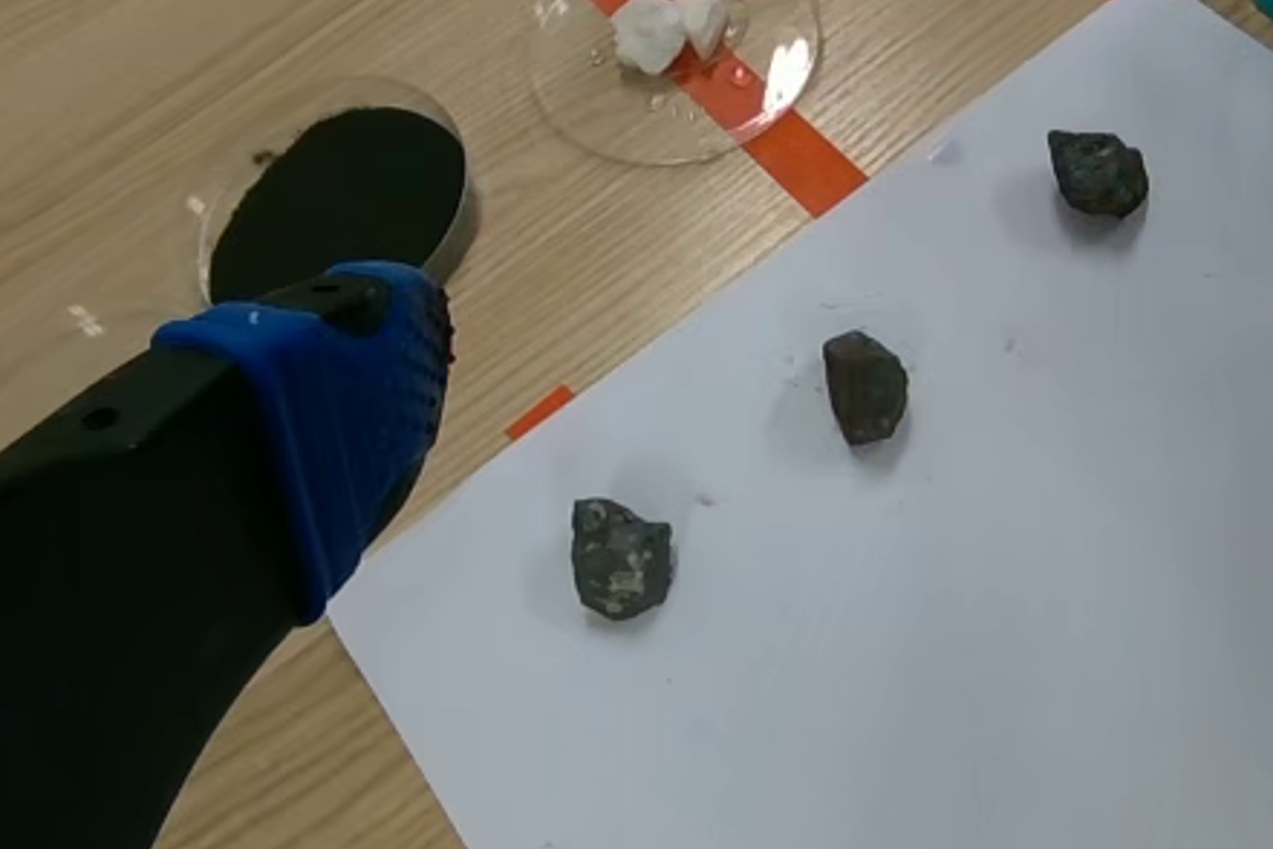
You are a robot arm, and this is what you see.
Seen through the back of a slide of this image, which side holds the dark mineral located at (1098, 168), right or left?
left
To stack the dark stone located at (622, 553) on top of the dark mineral, which way across the picture must the dark stone be moved, left or right?
right
Which is nearer to bumping into the bottom border of the picture: the dark mineral or the dark stone?
the dark stone
